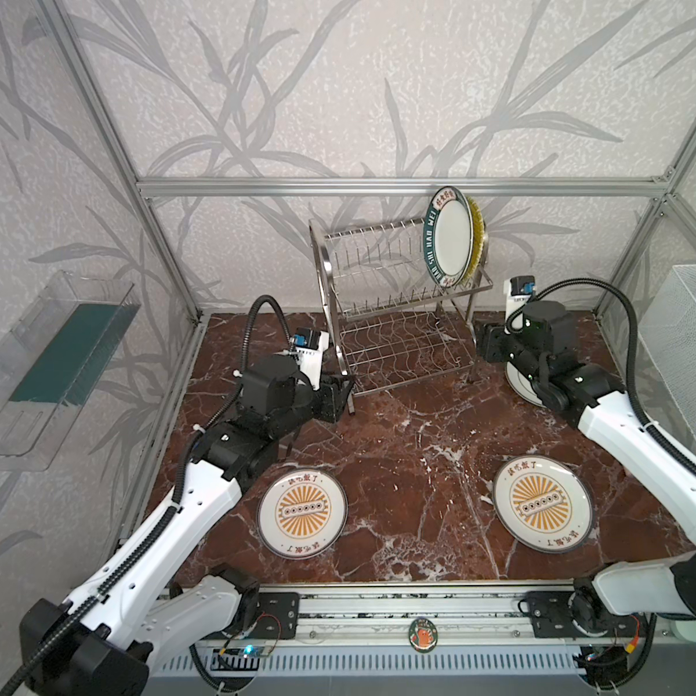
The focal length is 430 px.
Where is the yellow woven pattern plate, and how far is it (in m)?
(481, 245), 0.808 m
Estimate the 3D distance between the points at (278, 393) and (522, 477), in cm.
61.1
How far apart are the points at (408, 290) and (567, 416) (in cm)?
73.8
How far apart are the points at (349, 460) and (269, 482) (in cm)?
17.6
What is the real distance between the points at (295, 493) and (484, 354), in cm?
49.1
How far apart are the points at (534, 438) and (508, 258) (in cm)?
48.3
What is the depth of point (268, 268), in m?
1.170
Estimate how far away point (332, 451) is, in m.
0.962
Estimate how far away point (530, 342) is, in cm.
60.5
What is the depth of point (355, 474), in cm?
93.2
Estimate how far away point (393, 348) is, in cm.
108.3
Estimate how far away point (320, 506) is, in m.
0.875
